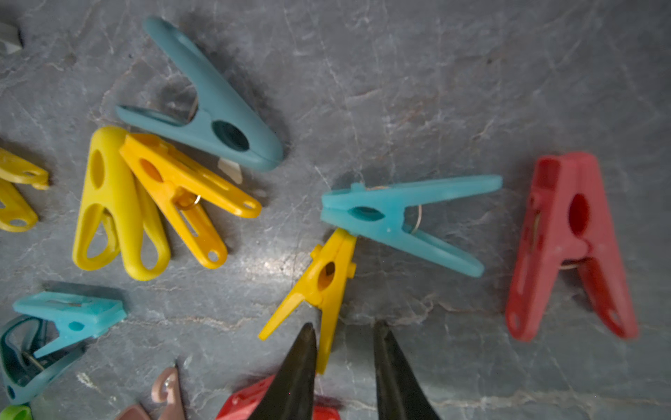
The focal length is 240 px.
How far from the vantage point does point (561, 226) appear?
0.07 metres

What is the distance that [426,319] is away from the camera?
0.294 ft

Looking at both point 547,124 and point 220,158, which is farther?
point 220,158

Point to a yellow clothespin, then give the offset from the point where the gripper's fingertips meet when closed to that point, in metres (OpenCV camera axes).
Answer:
[327,277], offset (-0.005, -0.025, -0.007)

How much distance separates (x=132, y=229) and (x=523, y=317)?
141mm

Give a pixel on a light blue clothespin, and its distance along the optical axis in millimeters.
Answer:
[396,218], 75 millimeters

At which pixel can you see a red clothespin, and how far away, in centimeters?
(570,247), 6.8 centimeters

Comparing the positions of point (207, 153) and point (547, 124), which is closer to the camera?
point (547, 124)

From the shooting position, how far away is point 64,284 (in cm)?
12.5

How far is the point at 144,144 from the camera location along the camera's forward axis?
87mm

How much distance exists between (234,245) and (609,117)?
5.24 inches

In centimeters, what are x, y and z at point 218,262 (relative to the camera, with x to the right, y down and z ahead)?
(-4.9, 2.2, 9.6)

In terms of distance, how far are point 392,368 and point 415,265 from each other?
3.2 cm

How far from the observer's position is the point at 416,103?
0.254 feet

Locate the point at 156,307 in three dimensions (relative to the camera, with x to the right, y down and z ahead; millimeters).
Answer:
(-90, 47, 116)

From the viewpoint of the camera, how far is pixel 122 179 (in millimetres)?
90

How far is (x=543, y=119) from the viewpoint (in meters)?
0.07

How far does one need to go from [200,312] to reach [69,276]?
0.08 metres

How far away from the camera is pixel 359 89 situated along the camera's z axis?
0.08 meters

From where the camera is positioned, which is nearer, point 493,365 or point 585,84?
point 585,84
